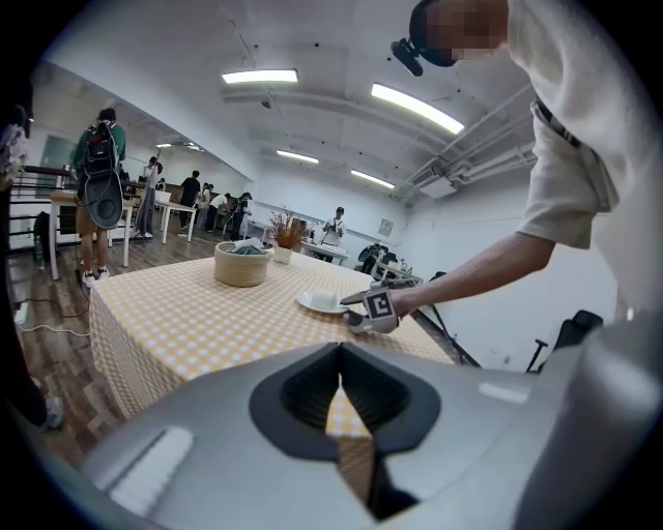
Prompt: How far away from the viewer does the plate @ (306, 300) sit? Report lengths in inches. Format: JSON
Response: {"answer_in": 17.1}

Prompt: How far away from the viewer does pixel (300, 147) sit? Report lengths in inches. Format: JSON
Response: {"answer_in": 153.9}

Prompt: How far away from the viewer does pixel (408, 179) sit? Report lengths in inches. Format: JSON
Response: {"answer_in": 132.4}

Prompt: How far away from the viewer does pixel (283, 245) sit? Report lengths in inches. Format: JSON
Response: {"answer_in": 29.6}

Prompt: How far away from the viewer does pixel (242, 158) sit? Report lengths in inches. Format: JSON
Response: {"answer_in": 145.3}

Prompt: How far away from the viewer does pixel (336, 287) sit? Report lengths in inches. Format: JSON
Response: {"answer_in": 26.8}

